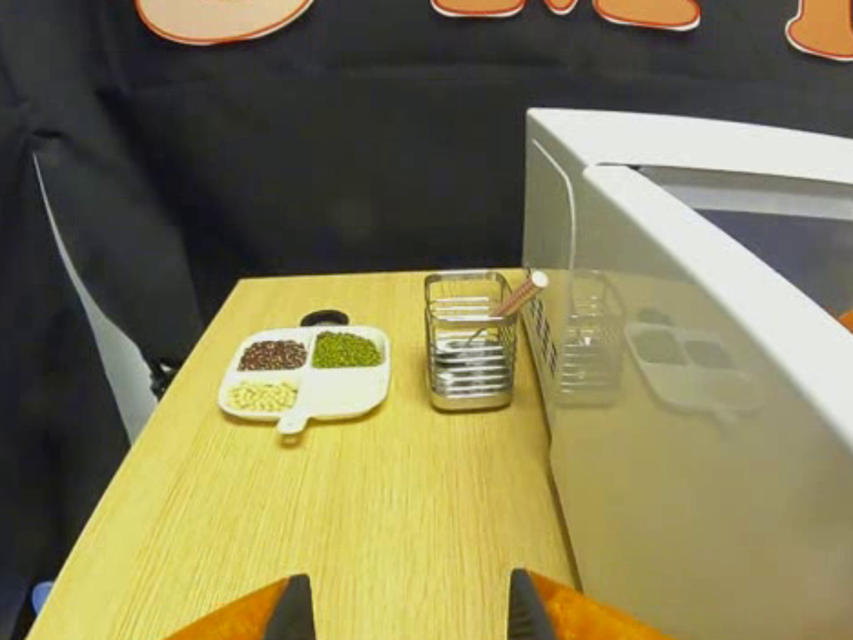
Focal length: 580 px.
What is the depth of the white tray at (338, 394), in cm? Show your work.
Physical size ≈ 16.1 cm
Opposite edges: (218, 388), (389, 373)
Apparent size = sqrt((389 - 218)^2 + (388 - 373)^2) = 172 px
Distance = focal length * physical size / apparent size = 580 * 16.1 / 172 = 54.3 cm
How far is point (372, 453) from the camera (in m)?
0.46
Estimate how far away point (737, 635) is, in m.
0.14
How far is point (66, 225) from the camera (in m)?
0.81
